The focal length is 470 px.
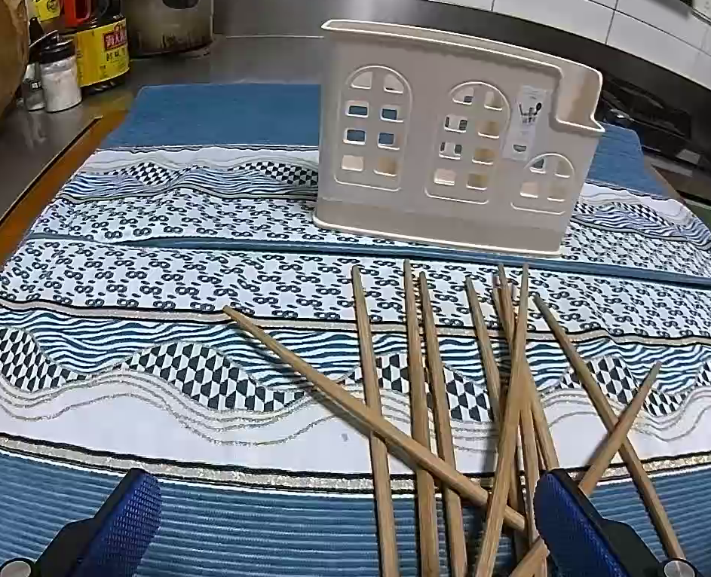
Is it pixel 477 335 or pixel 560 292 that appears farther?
pixel 560 292

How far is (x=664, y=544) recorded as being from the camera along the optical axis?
0.177 metres

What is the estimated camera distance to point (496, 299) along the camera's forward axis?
29.8 centimetres

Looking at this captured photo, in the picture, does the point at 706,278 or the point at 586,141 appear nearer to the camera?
the point at 586,141

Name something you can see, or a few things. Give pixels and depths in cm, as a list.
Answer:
- chopsticks (448, 458): 20.8 cm
- blue patterned cloth (207, 306): 26.9 cm
- lidded pot (168, 7): 70.0 cm
- holder (456, 133): 27.8 cm

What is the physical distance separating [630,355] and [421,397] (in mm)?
161

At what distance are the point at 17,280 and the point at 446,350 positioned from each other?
0.976ft

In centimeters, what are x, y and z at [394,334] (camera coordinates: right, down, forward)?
(2.3, 2.6, 27.0)

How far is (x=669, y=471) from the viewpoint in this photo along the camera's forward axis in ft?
0.693

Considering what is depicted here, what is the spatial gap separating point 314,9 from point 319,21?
0.032 meters

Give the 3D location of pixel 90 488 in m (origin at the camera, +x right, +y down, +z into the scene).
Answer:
(-0.126, 0.091, 0.179)

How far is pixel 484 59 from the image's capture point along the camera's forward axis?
9.62 inches

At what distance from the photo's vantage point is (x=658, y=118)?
82.2 cm

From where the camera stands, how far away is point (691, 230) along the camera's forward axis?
0.425 meters

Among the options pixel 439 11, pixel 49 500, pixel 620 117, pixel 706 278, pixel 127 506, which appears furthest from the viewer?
pixel 439 11

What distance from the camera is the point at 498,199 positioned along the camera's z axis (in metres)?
0.308

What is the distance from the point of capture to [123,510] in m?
0.085

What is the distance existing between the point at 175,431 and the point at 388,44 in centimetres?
24.0
